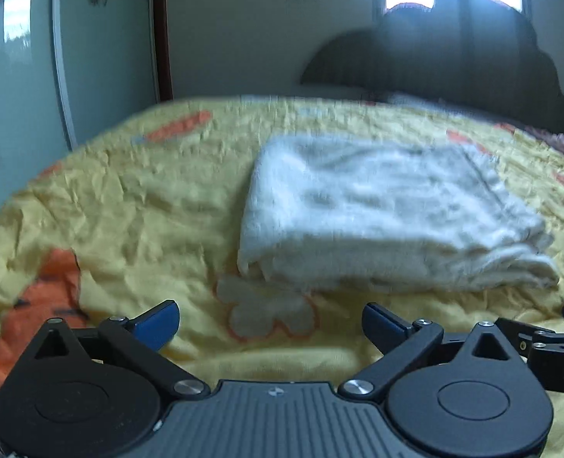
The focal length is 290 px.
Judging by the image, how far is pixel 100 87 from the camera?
86.1 centimetres

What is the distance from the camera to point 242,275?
17.2 cm

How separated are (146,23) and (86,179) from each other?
134.1cm

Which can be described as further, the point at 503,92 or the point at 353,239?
the point at 503,92

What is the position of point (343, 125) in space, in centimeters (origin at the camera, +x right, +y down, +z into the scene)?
(11.6, -19.4, 51.1)

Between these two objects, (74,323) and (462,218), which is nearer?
(74,323)

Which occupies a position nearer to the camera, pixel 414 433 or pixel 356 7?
pixel 414 433

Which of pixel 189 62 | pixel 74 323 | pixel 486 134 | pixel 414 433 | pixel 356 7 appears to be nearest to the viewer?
pixel 414 433

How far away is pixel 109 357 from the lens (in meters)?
0.080

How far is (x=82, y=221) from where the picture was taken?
0.229 meters

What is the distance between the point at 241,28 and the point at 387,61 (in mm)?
770

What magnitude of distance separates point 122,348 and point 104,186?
0.933 ft

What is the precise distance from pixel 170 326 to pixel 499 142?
0.784 m

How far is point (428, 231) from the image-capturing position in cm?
17.5

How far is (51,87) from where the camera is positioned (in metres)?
0.588

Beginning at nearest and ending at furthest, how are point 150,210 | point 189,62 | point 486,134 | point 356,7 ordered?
point 150,210 → point 486,134 → point 356,7 → point 189,62

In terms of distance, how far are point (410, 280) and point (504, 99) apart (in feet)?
5.988

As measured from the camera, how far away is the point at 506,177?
35.6 centimetres

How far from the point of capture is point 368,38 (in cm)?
117.7

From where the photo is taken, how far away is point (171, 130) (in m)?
0.471

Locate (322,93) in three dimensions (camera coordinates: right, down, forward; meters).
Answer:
(0.209, -0.702, 1.370)

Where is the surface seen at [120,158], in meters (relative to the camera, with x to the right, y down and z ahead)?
(-0.232, -0.103, 0.362)

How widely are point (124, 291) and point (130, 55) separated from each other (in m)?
1.356
